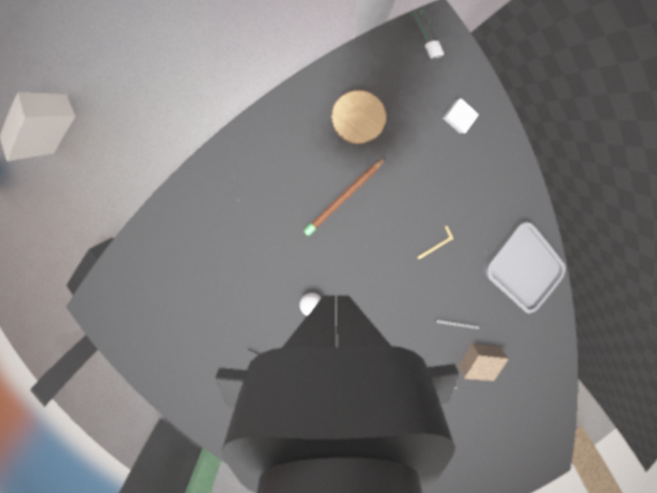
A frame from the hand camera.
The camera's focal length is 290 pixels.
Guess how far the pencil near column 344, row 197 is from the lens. 34.7cm
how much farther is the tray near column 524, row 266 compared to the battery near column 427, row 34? 10.5cm
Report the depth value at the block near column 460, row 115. 29.7cm
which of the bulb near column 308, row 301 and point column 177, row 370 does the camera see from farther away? point column 177, row 370
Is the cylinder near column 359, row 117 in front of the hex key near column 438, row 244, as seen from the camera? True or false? true
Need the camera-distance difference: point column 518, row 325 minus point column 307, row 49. -54.3cm
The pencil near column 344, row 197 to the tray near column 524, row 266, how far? 29.9cm
